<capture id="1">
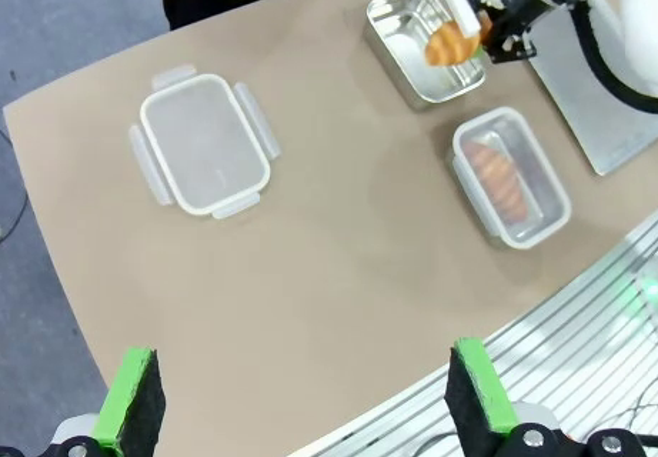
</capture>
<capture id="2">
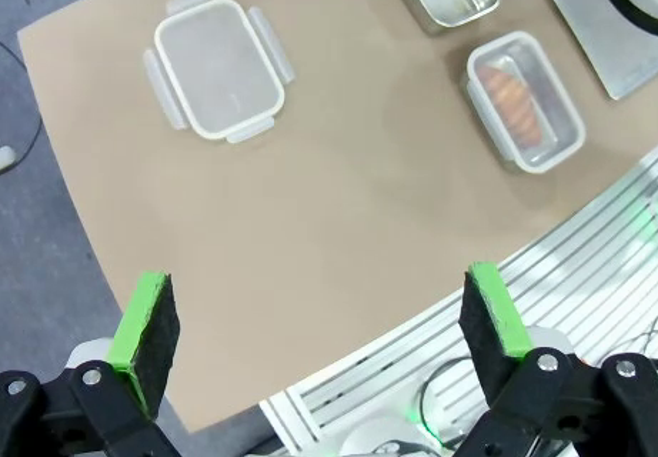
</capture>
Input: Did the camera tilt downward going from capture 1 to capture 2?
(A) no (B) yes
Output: B
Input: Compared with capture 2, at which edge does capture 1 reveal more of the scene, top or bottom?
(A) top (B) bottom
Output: A
